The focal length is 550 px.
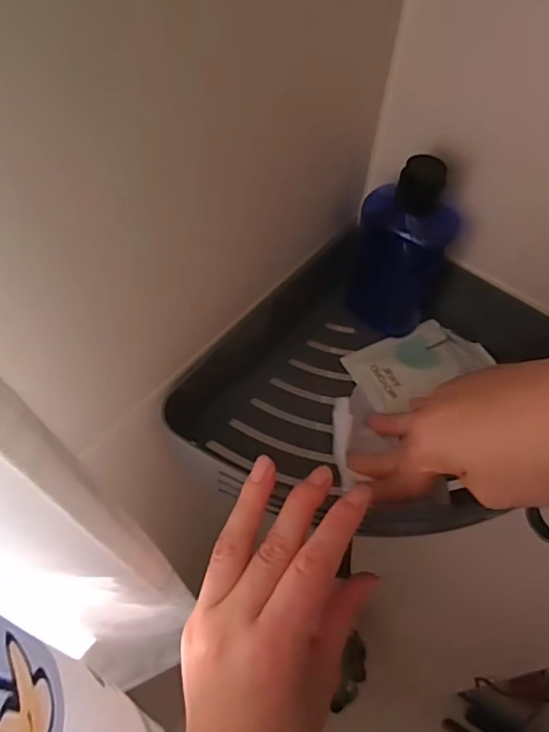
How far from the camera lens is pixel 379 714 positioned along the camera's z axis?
1.30 meters

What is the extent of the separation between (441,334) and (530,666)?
51.9 centimetres

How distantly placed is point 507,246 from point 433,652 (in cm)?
104.7

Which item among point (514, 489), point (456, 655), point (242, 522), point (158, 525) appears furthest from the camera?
point (456, 655)

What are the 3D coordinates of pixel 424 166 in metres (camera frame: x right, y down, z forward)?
(0.086, -0.115, 0.316)

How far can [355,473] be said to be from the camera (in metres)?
0.34

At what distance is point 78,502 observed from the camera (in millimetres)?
197

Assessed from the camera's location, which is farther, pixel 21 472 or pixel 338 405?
pixel 338 405

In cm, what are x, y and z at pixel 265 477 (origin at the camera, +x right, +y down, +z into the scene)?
(-0.4, 5.6, 27.9)

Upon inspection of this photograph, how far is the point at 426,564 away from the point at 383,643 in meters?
0.22

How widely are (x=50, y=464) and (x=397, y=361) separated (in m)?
0.27

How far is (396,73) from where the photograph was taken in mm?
321

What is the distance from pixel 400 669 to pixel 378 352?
3.925 feet

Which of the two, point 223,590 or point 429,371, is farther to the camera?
point 429,371

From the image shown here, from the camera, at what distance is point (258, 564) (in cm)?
26.0

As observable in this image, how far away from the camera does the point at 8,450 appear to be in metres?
0.15

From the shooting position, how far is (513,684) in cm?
114.3

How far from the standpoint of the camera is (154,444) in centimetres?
31.3

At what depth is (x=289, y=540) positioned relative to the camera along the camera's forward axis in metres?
0.26

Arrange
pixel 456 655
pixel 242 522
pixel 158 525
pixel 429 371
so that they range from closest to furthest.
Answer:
pixel 242 522, pixel 158 525, pixel 429 371, pixel 456 655

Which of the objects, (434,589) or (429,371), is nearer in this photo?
(429,371)

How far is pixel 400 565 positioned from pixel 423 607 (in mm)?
107

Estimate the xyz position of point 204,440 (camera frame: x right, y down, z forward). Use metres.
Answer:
(-0.046, 0.049, 0.356)
